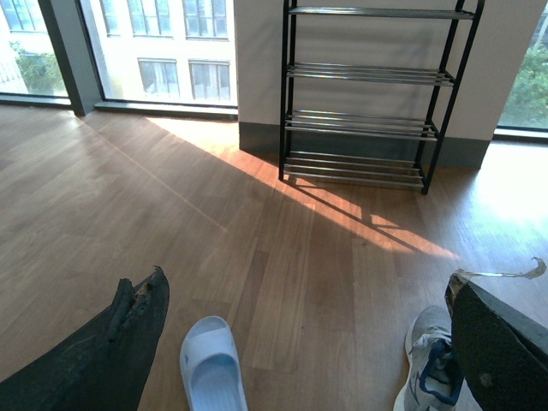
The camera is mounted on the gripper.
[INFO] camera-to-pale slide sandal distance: 22 in
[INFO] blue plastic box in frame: No
